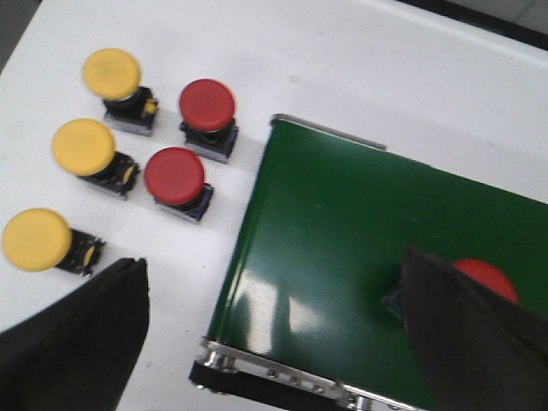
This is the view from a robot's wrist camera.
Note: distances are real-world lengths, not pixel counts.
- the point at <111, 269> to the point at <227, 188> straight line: 23.9 cm
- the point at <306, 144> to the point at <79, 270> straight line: 17.1 cm
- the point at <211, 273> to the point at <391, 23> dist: 28.2 cm
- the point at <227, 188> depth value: 33.7 cm
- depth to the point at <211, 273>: 31.8 cm
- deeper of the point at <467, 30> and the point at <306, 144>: the point at <467, 30>
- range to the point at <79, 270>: 27.7 cm
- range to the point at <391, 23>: 39.8 cm
